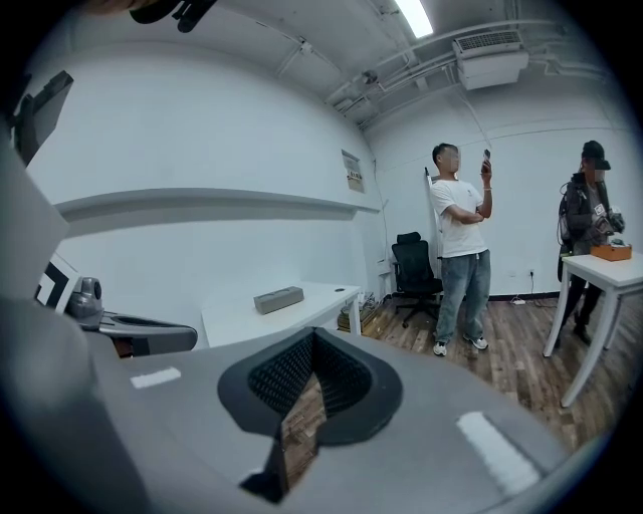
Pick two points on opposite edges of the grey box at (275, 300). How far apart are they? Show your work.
Physical size ~ 26.3 cm
Edge pixels: (255, 307), (302, 293)
Size in pixels = sqrt((302 - 255)**2 + (307 - 293)**2) = 49 px
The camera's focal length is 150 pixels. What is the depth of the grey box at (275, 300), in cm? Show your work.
Depth = focal length * physical size / size in pixels = 150 * 26.3 / 49 = 80.5 cm
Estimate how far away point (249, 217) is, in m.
1.102
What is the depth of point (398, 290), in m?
1.802
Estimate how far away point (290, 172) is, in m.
1.199
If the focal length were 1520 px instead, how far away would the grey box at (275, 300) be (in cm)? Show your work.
Depth = focal length * physical size / size in pixels = 1520 * 26.3 / 49 = 815.8 cm
